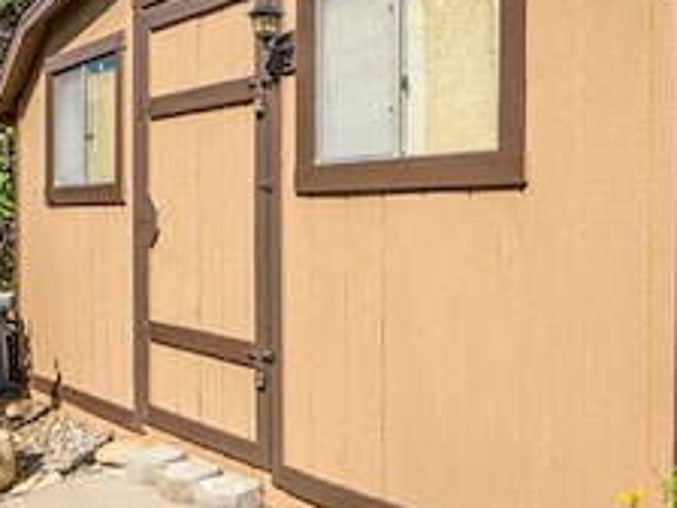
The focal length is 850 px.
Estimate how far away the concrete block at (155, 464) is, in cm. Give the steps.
Edge pixels: (133, 479), (175, 447)
Physical span ≈ 31.3 cm
Apparent span = √((175 − 133)² + (479 − 447)²) = 53 px
Depth = focal length × physical span / apparent span = 850 × 31.3 / 53 = 502.0 cm
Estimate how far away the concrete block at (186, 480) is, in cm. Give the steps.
Edge pixels: (164, 496), (204, 461)
Physical span ≈ 29.0 cm
Apparent span = √((204 − 164)² + (496 − 461)²) = 53 px
Depth = focal length × physical span / apparent span = 850 × 29.0 / 53 = 465.1 cm
